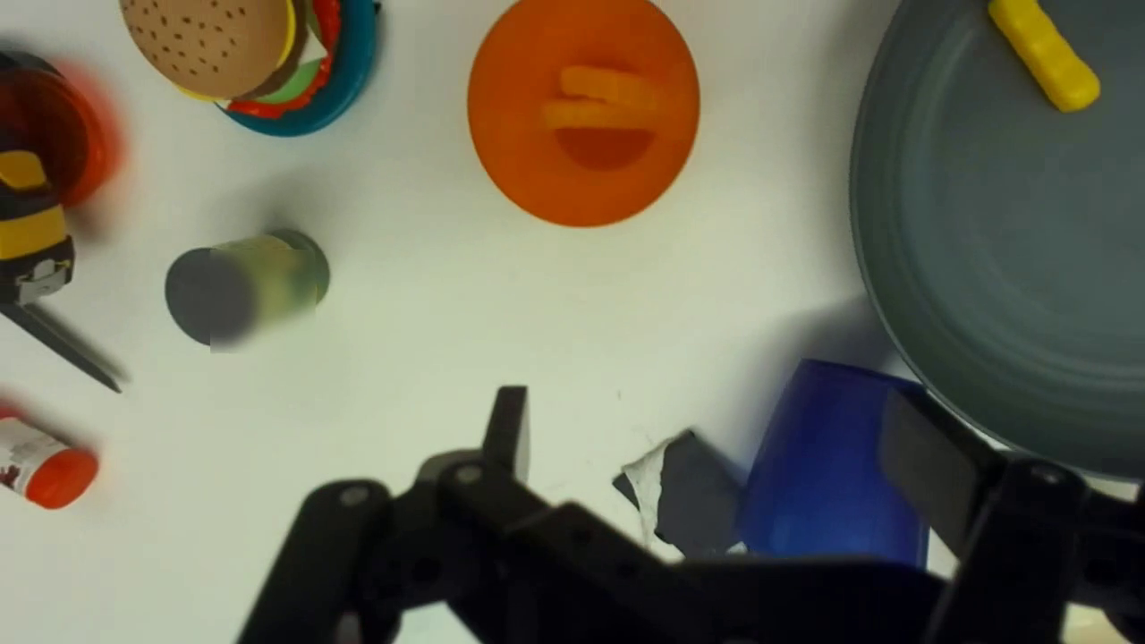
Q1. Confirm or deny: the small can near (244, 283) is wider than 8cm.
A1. no

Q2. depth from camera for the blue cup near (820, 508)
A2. Depth: 26.2cm.

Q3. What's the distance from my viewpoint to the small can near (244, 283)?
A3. Estimated at 27.7cm.

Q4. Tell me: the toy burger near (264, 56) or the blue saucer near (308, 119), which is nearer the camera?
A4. The toy burger sits closer.

